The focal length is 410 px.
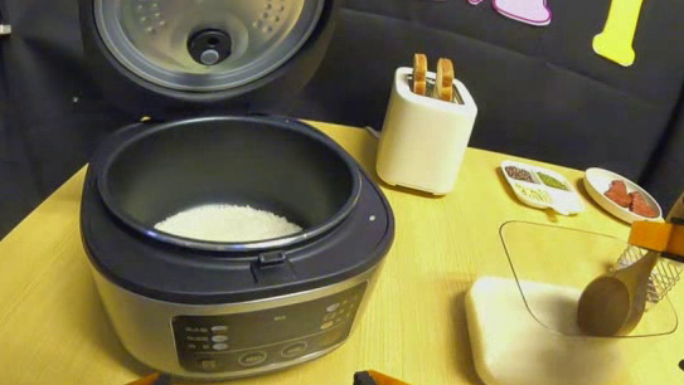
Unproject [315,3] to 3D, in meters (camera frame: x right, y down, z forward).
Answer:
(-0.017, -0.202, 0.340)

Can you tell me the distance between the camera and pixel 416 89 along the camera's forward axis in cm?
57.8

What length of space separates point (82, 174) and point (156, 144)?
302 millimetres

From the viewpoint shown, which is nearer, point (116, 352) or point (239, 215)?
point (116, 352)

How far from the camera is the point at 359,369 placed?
12.87 inches

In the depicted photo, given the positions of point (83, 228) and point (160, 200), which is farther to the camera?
point (160, 200)

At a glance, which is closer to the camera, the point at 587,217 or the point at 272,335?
the point at 272,335

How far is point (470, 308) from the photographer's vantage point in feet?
1.26

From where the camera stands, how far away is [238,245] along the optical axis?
0.22 m

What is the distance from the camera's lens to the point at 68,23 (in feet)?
2.17

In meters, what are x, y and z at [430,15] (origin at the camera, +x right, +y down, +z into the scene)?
(0.195, -0.405, 0.740)

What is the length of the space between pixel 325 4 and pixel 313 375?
38.0 centimetres

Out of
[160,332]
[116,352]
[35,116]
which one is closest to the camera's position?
[160,332]

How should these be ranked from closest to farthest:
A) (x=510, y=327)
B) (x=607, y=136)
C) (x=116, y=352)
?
(x=116, y=352), (x=510, y=327), (x=607, y=136)

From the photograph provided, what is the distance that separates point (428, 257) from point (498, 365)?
196 mm

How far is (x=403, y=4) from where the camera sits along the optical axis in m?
0.73

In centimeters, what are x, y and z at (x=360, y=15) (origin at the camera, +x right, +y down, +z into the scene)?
(5.2, -39.9, 73.7)

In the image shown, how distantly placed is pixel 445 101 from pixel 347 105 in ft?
1.07

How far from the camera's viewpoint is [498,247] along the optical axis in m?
0.53

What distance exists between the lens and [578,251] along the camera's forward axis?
0.54 m

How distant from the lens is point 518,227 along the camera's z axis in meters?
0.58

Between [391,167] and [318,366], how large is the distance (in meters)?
0.36

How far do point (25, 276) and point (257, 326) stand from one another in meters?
0.31
